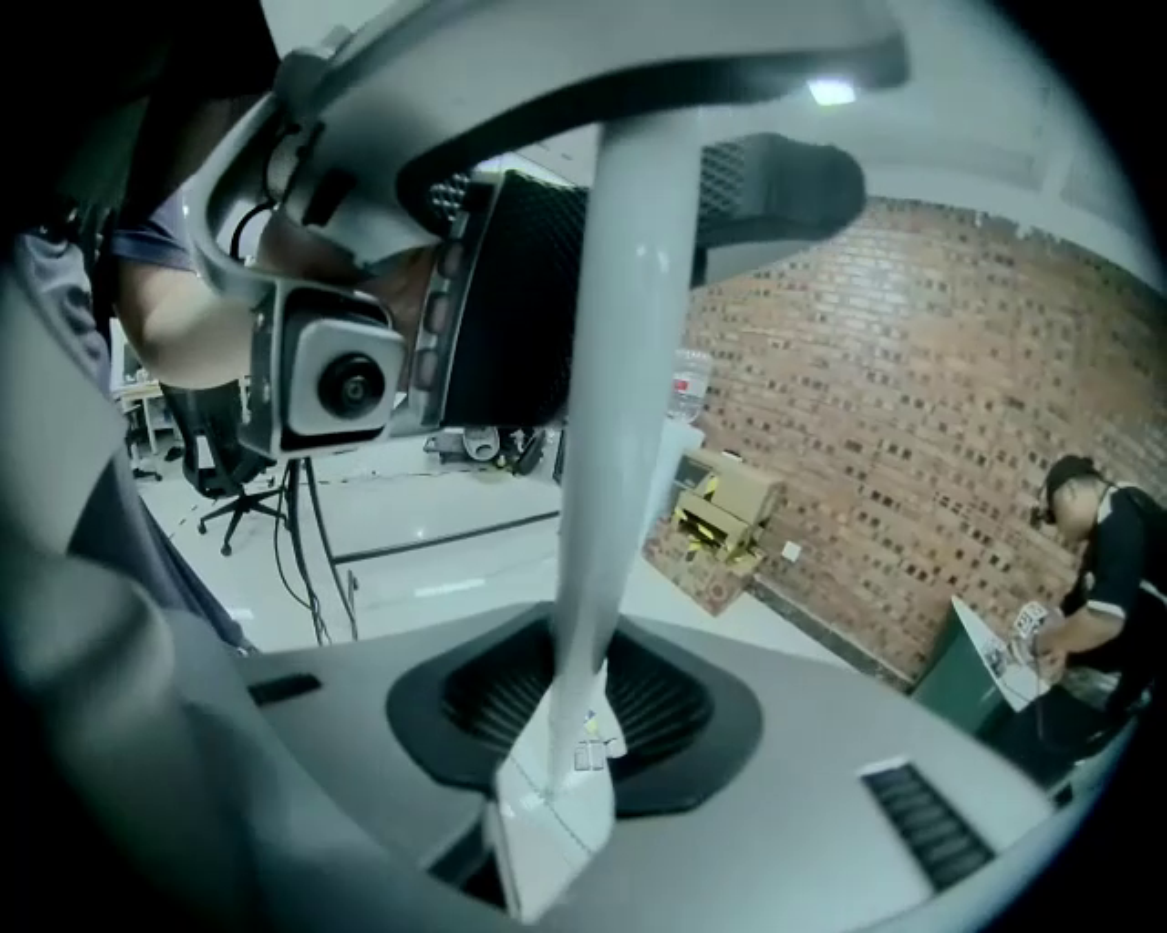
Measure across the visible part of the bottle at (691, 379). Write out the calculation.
Real size ≈ 39.7 cm
Edge pixels: (686, 422), (695, 351)
Apparent size = √((695 - 686)² + (422 - 351)²) = 72 px
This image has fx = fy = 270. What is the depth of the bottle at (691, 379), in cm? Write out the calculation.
Depth = focal length · real size / apparent size = 270 · 39.7 / 72 = 148.9 cm
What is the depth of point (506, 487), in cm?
211.5
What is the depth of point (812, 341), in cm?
109.5
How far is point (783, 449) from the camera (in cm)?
127.5
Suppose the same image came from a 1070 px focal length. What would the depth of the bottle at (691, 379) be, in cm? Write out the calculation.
Depth = focal length · real size / apparent size = 1070 · 39.7 / 72 = 590.0 cm
